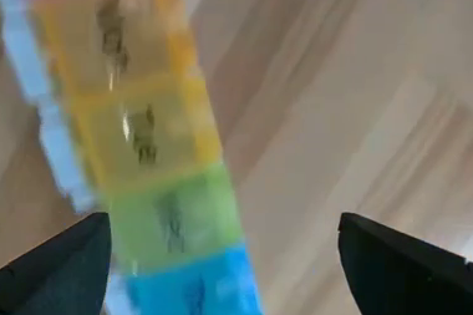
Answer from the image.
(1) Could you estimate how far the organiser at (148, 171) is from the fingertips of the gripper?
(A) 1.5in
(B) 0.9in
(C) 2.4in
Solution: A
